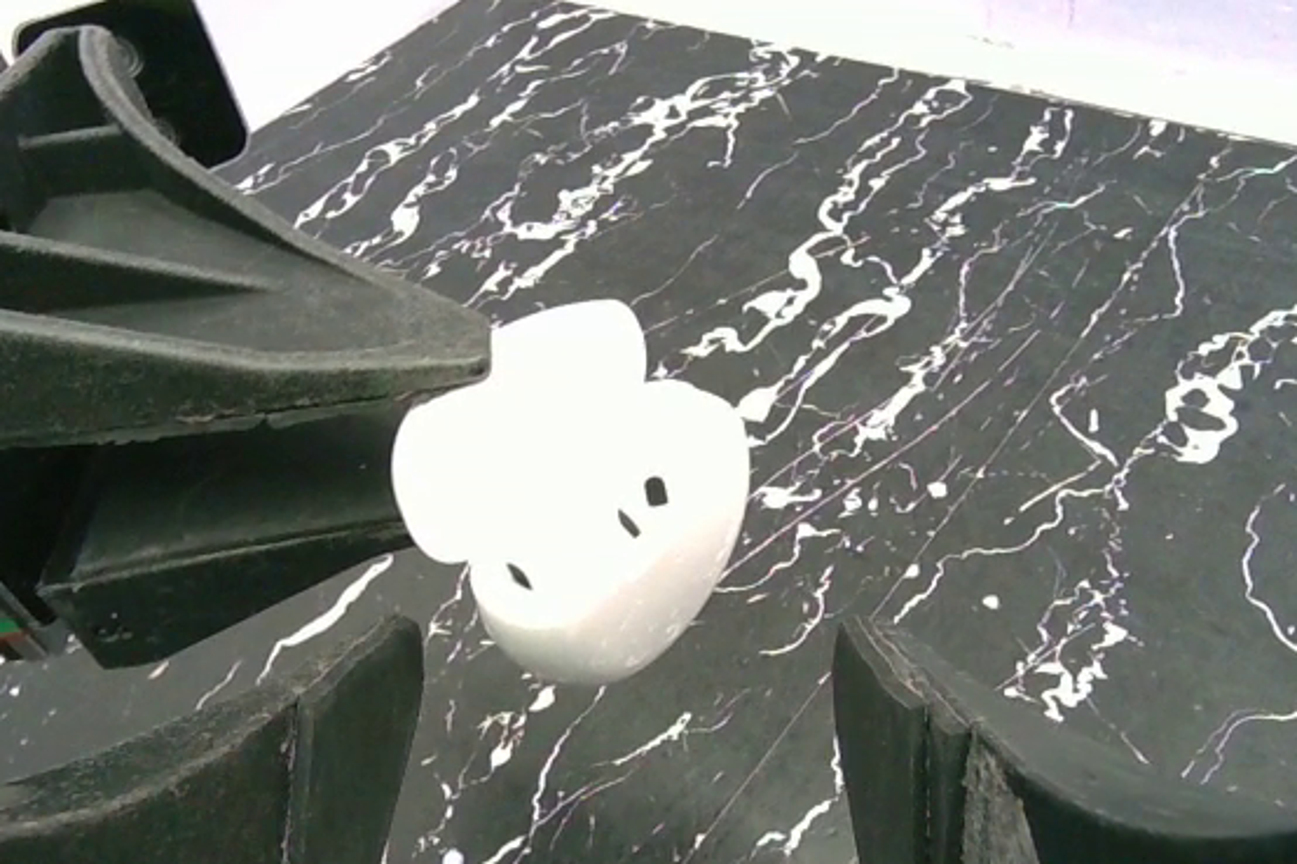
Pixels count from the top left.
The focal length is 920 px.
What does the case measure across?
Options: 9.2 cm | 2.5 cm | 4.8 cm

4.8 cm

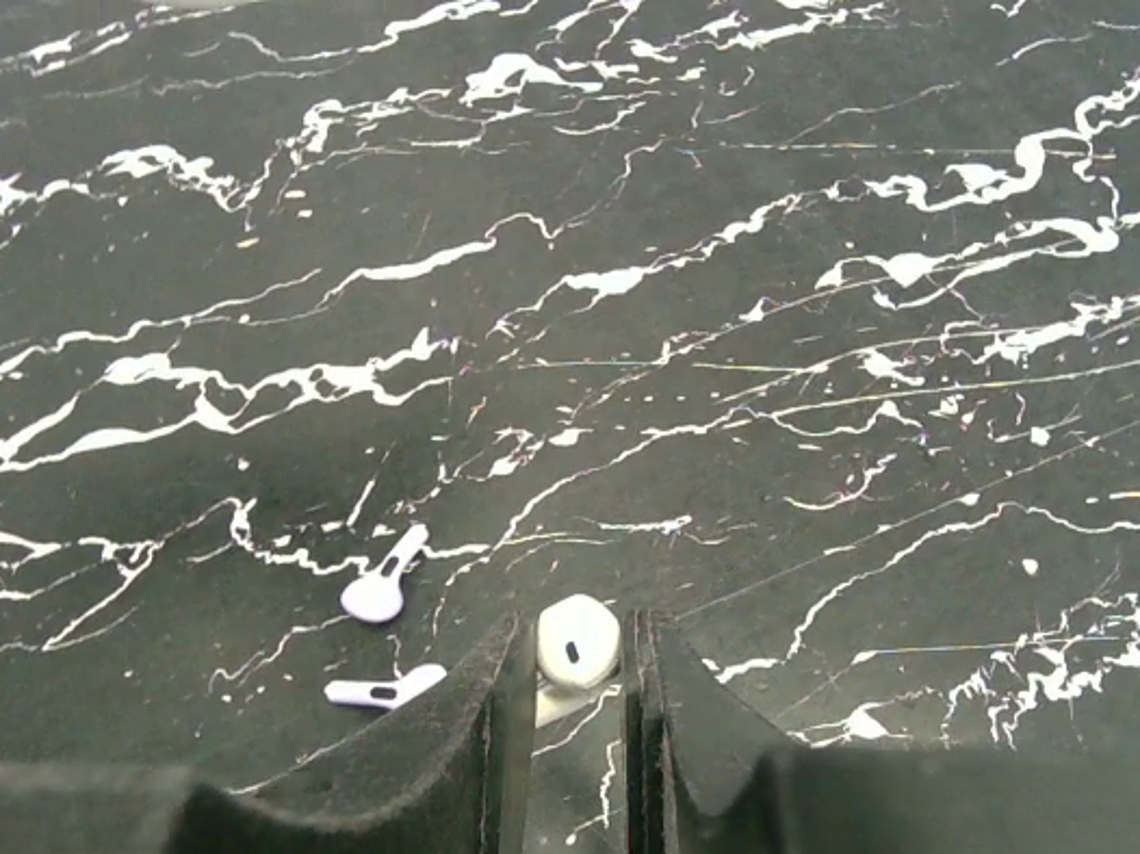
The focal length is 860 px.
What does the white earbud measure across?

1.4 cm.

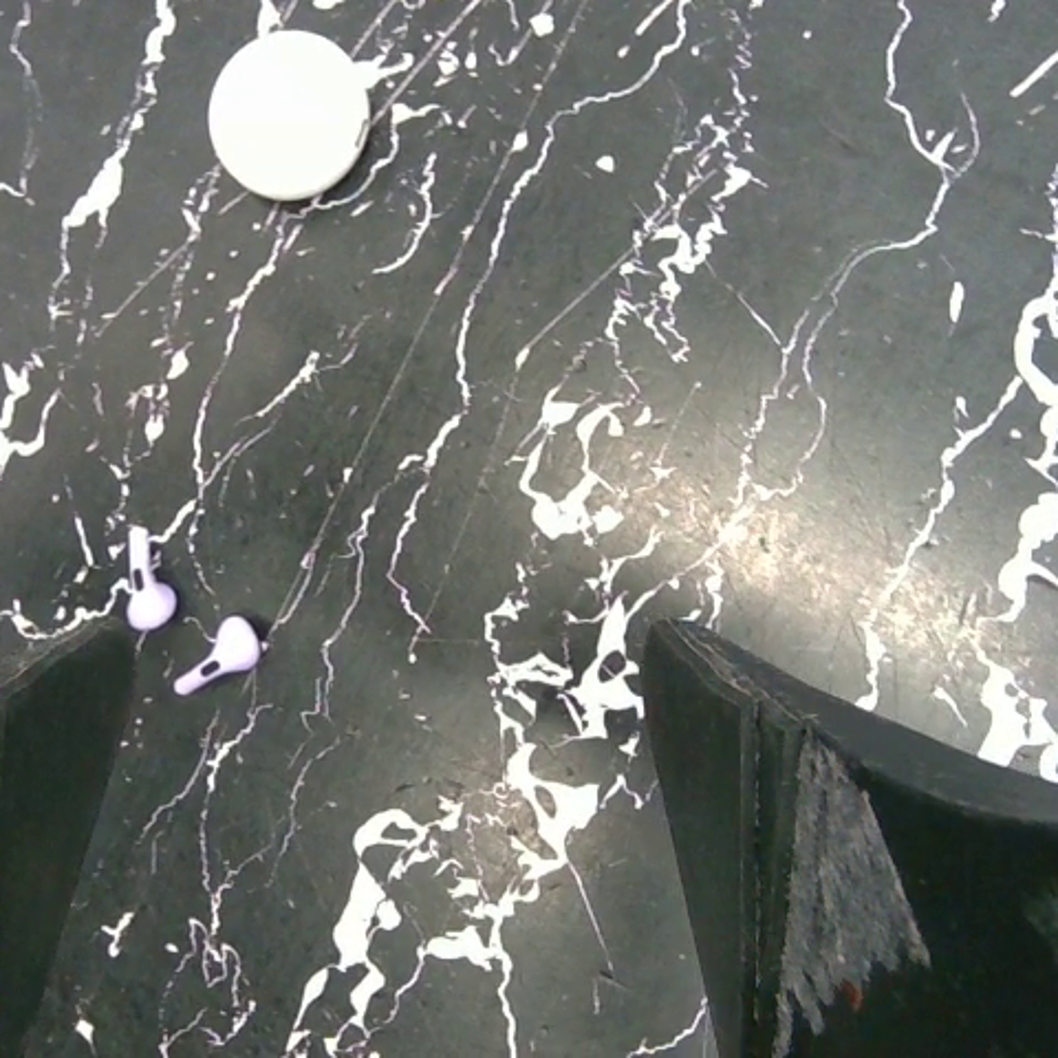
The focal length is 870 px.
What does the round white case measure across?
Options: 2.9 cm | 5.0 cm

5.0 cm

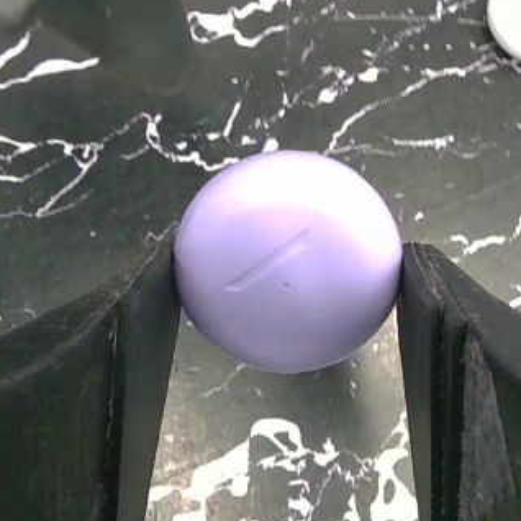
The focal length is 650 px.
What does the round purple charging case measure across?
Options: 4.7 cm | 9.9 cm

4.7 cm

